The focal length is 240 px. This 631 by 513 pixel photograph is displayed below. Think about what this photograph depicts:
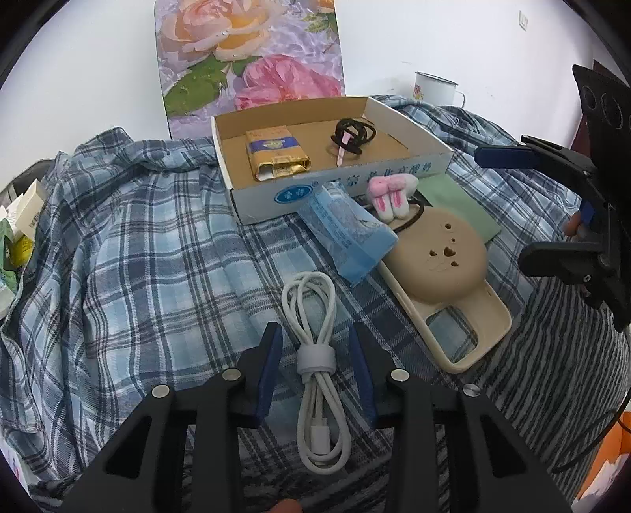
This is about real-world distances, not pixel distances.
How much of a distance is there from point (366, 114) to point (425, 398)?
384 millimetres

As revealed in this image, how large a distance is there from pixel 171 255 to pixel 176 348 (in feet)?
0.270

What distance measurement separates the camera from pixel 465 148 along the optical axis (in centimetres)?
28.2

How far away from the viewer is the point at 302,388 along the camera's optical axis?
0.120m

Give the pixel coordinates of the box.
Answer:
(339, 182)

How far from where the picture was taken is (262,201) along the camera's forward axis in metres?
0.177

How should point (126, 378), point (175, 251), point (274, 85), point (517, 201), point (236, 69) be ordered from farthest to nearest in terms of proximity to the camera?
point (274, 85)
point (236, 69)
point (517, 201)
point (175, 251)
point (126, 378)

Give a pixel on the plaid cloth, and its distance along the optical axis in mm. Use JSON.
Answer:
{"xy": [130, 276], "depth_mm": 150}

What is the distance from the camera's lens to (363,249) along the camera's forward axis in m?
0.136

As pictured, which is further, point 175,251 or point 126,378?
point 175,251

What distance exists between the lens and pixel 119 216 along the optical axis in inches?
7.05

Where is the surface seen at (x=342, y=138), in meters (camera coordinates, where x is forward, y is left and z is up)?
(0.268, -0.033, 0.158)

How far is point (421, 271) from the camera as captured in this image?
0.140 metres

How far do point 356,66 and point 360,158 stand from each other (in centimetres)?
34.8

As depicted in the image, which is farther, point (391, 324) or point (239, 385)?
point (391, 324)

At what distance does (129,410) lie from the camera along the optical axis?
0.325 ft

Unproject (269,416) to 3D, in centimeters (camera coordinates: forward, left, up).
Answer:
(11.0, 2.4, -7.9)

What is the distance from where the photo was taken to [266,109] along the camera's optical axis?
10.57 inches

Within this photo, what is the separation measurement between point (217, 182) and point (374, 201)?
0.536 feet
